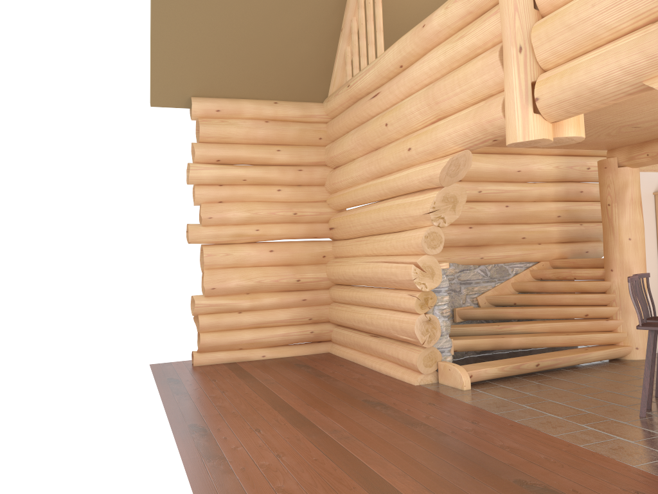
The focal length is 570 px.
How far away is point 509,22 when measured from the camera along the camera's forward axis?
16.9ft

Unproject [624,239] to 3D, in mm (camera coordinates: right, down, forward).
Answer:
(4252, -106, 8205)

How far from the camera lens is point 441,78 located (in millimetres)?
6442

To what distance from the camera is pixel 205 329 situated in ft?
30.5

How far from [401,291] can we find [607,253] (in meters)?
3.23

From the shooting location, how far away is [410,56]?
23.7 ft

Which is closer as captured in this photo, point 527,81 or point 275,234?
point 527,81

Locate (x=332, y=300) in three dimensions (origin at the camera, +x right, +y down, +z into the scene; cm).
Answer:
(6, 94, 1003)

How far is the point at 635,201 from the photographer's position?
819cm

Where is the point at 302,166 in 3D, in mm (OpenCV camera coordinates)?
(-464, -1403, 9913)

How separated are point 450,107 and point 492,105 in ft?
2.85

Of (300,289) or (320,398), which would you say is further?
(300,289)

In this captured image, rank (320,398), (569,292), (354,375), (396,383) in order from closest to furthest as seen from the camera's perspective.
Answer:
(320,398)
(396,383)
(354,375)
(569,292)

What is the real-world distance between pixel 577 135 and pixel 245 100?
590 cm

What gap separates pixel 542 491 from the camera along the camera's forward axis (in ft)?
12.6

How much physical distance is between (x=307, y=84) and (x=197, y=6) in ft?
7.23

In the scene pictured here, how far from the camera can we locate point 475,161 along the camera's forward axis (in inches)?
350

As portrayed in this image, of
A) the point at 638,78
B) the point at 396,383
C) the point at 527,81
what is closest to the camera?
the point at 638,78

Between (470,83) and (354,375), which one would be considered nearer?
(470,83)

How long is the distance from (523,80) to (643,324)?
2.62 m

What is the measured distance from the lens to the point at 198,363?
9.23m

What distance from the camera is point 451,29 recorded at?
6.38 meters

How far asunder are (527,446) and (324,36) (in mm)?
7116
